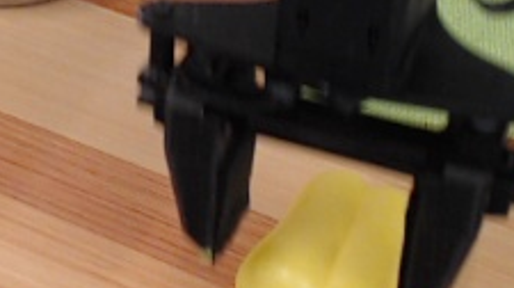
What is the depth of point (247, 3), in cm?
34.4
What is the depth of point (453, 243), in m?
0.33
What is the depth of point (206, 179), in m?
0.35
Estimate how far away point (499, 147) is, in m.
0.33
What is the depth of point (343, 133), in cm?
33.4
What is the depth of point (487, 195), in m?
0.33
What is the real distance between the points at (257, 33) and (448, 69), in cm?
4.6
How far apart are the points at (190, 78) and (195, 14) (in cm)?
1.6
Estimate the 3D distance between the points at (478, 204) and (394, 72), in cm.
3.7
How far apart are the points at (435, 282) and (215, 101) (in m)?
0.07
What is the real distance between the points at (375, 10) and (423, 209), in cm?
5.2
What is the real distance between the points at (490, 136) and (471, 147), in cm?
0.5
